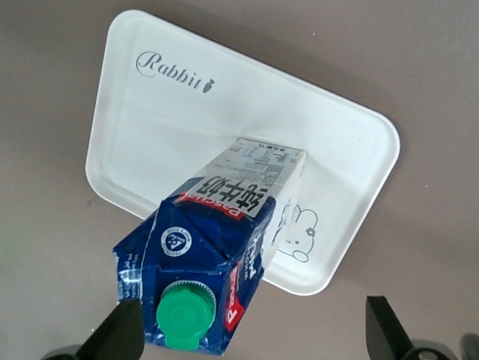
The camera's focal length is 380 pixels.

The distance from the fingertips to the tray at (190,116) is 10.4 in.
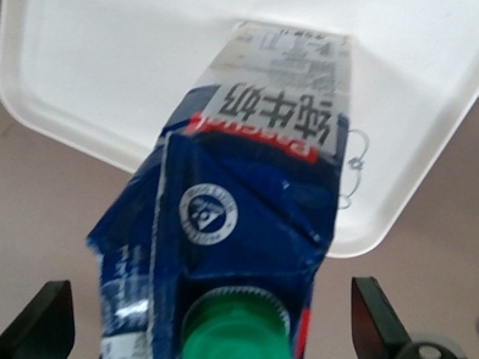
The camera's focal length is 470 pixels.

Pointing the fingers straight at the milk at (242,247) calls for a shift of 0.4 in to the right and 1.0 in up.
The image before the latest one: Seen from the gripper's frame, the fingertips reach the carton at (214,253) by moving 1.0 in to the left, 0.2 in up and 1.9 in forward.
